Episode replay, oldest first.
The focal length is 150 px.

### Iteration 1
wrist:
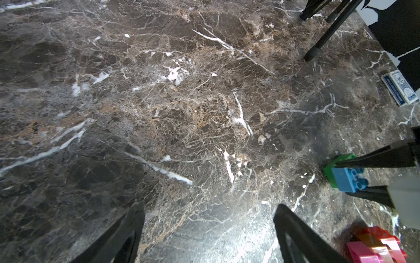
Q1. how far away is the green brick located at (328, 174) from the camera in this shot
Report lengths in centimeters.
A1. 24.3 cm.

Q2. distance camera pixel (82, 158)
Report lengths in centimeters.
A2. 15.3 cm.


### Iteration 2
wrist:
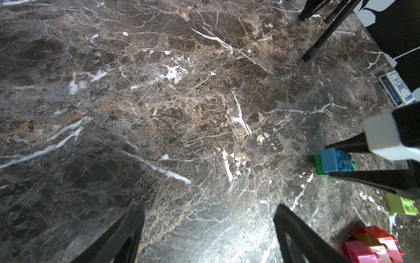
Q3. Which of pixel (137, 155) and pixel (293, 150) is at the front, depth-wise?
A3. Pixel (137, 155).


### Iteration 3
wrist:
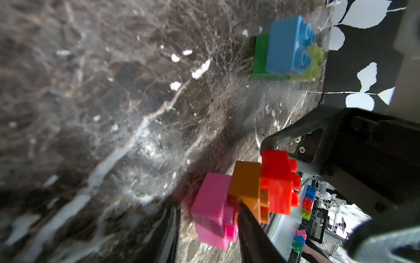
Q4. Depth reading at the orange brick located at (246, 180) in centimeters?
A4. 9.8 cm.

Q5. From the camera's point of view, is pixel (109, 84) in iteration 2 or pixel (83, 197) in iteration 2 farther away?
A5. Pixel (109, 84) in iteration 2.

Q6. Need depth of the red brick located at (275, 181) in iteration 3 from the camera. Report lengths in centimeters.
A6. 9.5 cm.

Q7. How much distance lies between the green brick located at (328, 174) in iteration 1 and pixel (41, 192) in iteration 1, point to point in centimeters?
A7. 37.0 cm.

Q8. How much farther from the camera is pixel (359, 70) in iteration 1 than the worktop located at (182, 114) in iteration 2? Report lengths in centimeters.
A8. 19.3 cm.

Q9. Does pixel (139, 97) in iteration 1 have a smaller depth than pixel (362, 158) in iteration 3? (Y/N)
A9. N.

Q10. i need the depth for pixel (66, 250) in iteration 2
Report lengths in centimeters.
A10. 12.8 cm.

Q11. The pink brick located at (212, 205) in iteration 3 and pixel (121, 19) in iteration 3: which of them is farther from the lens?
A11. The pink brick located at (212, 205) in iteration 3.

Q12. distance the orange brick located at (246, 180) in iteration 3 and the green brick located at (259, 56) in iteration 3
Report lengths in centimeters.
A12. 10.1 cm.

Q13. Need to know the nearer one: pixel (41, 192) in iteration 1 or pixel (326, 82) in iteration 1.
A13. Pixel (41, 192) in iteration 1.

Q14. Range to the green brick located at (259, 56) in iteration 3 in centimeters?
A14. 13.3 cm.

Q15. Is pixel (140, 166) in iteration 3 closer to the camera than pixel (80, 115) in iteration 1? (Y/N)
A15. Y.

